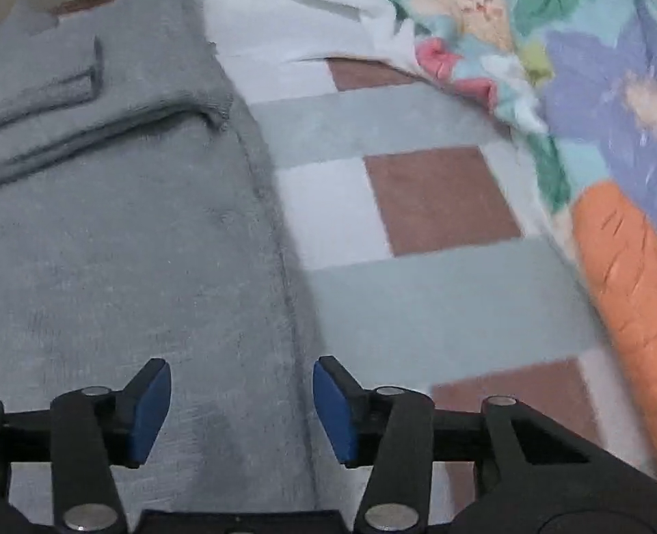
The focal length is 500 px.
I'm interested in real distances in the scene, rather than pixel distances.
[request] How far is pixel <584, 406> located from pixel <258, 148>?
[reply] That's roughly 200 mm.
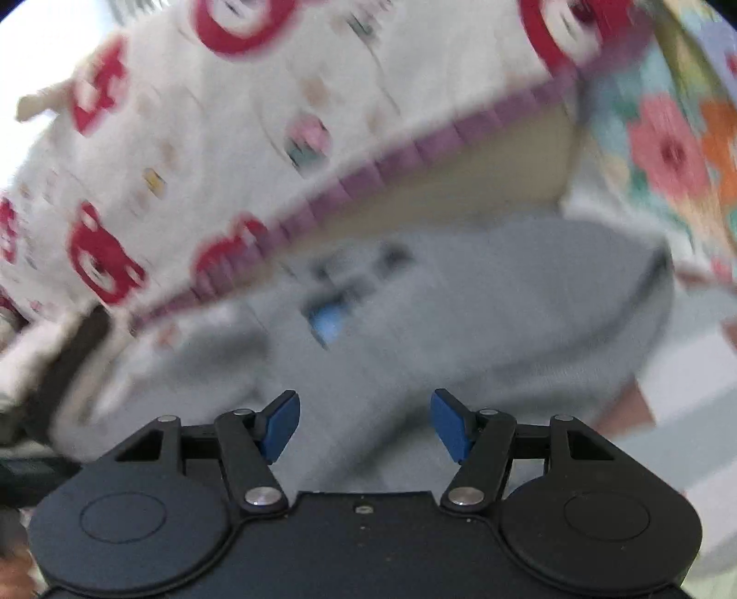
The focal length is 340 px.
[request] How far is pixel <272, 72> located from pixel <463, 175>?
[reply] That's roughly 305 mm.
